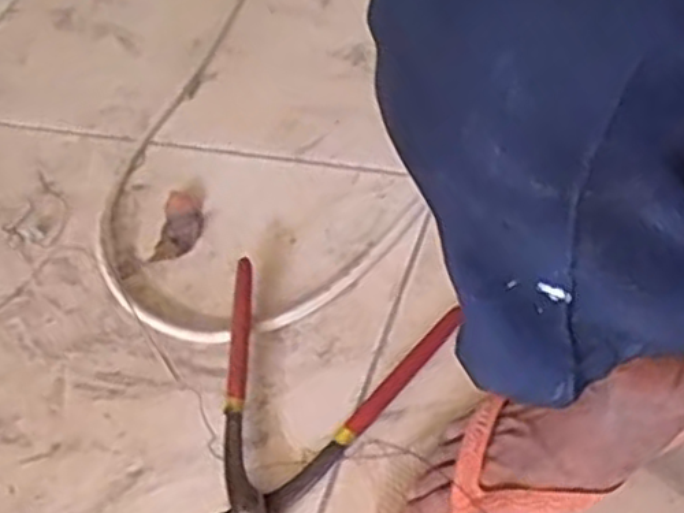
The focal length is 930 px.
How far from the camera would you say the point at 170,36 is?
905 mm

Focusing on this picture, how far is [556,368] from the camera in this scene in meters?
0.34

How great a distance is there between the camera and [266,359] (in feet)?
2.14

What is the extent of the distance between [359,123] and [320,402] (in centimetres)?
26.7

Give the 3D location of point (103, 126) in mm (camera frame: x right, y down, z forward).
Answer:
(-200, -109, 829)

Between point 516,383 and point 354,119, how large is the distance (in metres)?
0.48

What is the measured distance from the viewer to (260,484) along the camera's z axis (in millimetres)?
584

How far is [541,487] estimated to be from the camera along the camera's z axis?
510 millimetres

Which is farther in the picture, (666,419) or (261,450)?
(261,450)

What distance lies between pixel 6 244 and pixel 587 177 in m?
0.61

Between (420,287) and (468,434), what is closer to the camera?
(468,434)

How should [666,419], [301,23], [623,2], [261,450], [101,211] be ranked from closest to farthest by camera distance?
[623,2] → [666,419] → [261,450] → [101,211] → [301,23]

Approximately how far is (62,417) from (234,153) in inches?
10.24

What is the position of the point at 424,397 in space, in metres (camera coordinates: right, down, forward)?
(0.056, 0.095, 0.618)

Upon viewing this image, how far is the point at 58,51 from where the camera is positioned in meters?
0.91

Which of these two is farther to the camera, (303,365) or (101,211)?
(101,211)

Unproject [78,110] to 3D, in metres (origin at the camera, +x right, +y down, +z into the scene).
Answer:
(-0.225, -0.125, 0.848)

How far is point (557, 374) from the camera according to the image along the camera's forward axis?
34.0 centimetres

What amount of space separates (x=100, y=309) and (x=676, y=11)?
0.57 metres

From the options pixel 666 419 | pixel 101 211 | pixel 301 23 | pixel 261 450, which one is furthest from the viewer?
pixel 301 23

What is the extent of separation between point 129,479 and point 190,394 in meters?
0.07

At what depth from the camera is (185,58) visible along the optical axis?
88.1 centimetres

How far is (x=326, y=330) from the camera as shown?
2.177 feet
